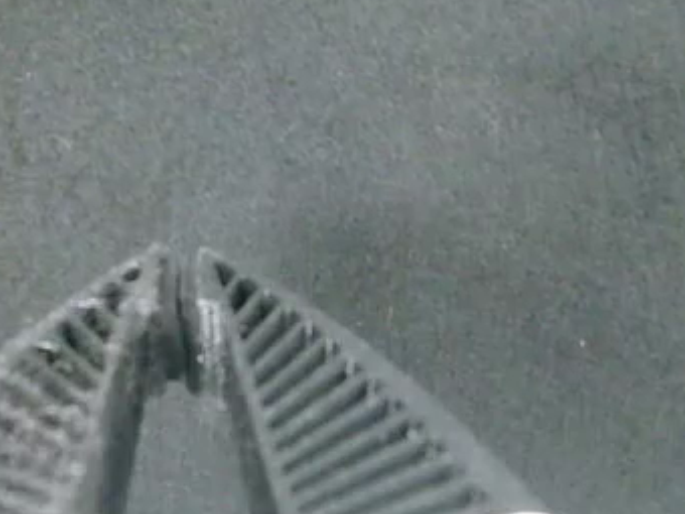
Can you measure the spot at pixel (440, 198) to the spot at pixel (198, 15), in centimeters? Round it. 6cm
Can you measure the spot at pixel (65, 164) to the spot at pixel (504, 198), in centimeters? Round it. 9cm
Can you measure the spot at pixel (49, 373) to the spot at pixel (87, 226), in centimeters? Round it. 8cm
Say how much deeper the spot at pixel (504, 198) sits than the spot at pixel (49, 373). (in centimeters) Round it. 9cm
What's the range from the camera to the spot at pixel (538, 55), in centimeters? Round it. 20cm
